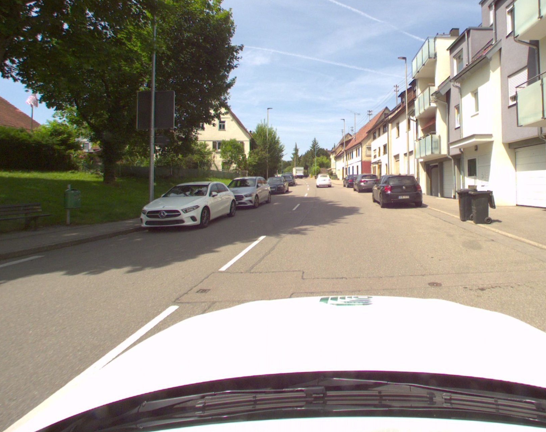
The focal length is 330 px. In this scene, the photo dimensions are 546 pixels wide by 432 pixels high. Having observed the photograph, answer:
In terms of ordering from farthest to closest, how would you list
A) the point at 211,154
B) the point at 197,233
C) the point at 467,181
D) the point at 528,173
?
the point at 211,154, the point at 467,181, the point at 528,173, the point at 197,233

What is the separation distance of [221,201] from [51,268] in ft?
19.2

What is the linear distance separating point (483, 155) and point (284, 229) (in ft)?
30.7

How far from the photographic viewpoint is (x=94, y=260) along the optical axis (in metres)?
7.25

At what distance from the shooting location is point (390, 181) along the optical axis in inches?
515

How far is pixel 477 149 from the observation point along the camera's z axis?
12.6 metres

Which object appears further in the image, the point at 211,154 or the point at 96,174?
the point at 211,154

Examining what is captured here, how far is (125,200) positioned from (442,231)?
527 inches

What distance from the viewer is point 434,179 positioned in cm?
2129

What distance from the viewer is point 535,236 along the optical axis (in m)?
6.22

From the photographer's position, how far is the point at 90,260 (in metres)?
7.42

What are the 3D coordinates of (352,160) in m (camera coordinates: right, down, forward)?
(12.27, -8.33, 48.12)

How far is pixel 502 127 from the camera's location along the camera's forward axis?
1117 centimetres

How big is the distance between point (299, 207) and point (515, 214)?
909 cm

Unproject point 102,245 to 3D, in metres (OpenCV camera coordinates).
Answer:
(-3.93, 0.63, 9.04)

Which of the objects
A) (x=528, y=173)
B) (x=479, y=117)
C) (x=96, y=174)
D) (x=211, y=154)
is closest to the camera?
(x=528, y=173)

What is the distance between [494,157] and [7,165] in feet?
84.4

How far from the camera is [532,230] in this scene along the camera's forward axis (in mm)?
6718

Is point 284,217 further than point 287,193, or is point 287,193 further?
point 287,193

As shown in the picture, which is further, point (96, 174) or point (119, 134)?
point (96, 174)

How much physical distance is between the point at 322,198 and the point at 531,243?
1447 centimetres

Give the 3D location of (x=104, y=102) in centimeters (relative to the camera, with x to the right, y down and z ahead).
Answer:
(-880, -611, 1920)

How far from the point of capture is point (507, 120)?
10800mm
